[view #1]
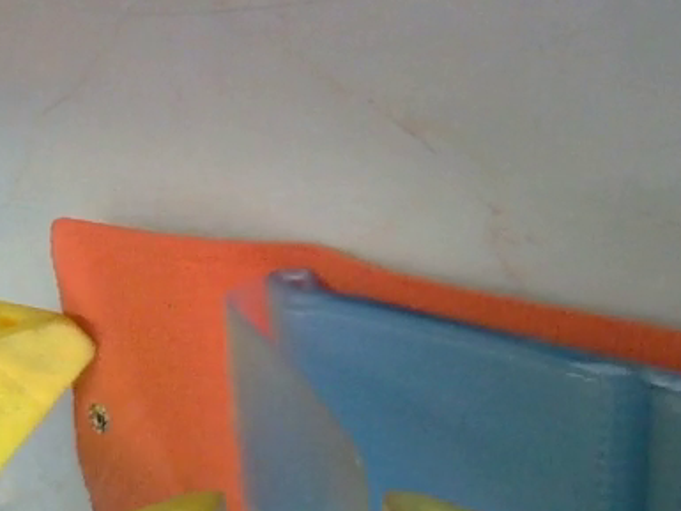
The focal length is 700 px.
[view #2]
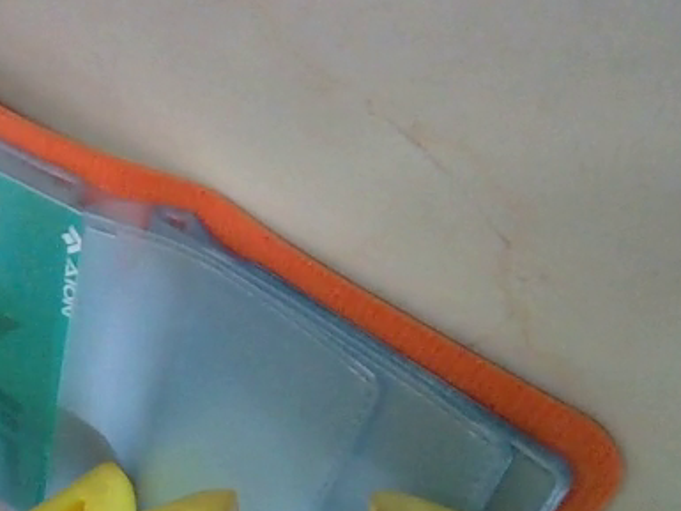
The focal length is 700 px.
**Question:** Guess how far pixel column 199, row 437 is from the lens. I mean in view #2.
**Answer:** 116 mm

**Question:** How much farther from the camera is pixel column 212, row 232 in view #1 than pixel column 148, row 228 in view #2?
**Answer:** 34 mm

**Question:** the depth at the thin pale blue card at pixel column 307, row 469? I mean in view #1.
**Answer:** 132 mm

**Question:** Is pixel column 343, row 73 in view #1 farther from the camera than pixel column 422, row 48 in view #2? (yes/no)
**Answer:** Yes

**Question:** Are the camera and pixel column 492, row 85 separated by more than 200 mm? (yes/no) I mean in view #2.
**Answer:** No

